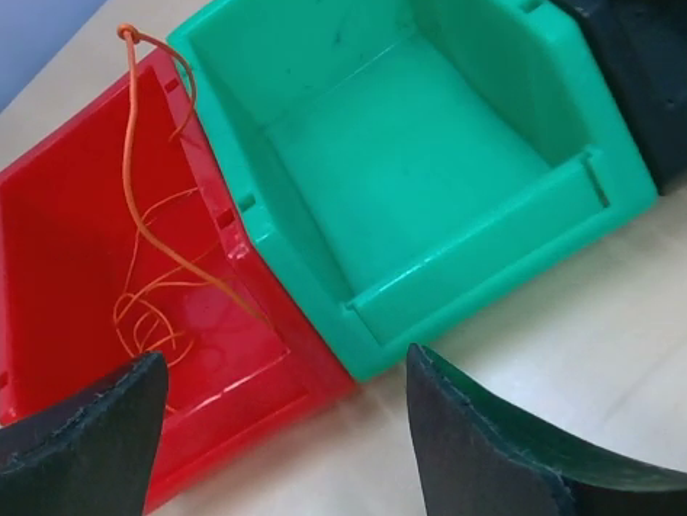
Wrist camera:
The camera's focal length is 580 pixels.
How far into the scene is pixel x=18, y=252, counting from the camera? In cm, please.
Answer:
26.2 cm
For this image, determine the depth of pixel x=276, y=464. In cm, please.
Answer:
23.4 cm
From this vantage point, how far off is pixel x=231, y=317? In cm, please.
Answer:
27.6 cm
What's the distance from my viewpoint to pixel x=98, y=224? In cm, please.
Answer:
31.3 cm
Please determine how far apart pixel x=98, y=224 and pixel x=632, y=285 are. In cm, please.
Answer:
26.3 cm
Measure the straight-line distance from pixel x=121, y=19 to pixel x=276, y=464. In cm, please.
Answer:
40.0 cm
Which is further off, pixel x=121, y=19 or pixel x=632, y=285?
Answer:
Pixel x=121, y=19
